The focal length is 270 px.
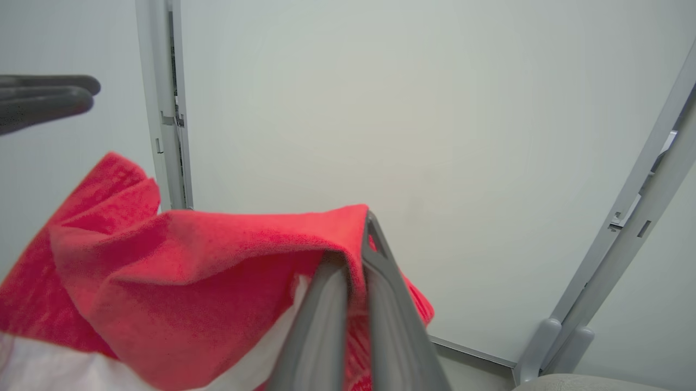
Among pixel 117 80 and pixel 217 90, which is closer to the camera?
pixel 117 80

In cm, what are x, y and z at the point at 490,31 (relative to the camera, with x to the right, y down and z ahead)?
(24.0, -27.5, 43.8)

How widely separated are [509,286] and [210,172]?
77.7 cm

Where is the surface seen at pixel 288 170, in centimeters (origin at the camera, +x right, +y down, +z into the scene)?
(-14.1, -5.7, 63.8)

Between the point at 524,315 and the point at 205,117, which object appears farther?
the point at 205,117

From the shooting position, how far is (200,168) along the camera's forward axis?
2.347ft

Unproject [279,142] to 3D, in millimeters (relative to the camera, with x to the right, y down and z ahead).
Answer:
(-159, -122, 621)

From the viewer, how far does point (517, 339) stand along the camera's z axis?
601 millimetres

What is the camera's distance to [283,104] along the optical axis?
58.7 cm

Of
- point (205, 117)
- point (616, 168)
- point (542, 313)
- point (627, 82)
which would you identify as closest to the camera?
point (627, 82)

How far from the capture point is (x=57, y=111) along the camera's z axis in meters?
0.137

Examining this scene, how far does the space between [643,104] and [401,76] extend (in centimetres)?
40.0

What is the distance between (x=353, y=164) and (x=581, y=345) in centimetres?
62.6

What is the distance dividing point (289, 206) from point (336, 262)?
607 millimetres

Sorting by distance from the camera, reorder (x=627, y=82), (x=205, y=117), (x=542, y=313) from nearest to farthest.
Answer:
(x=627, y=82), (x=542, y=313), (x=205, y=117)

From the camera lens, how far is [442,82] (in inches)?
19.06

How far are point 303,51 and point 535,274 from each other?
66.4 centimetres

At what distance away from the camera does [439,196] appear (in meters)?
0.554

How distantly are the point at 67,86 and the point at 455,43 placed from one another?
0.512 meters

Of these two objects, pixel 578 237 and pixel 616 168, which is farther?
pixel 578 237

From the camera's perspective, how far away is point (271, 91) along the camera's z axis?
0.585 metres

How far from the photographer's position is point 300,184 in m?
0.641

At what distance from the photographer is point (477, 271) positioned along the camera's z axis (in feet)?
1.903
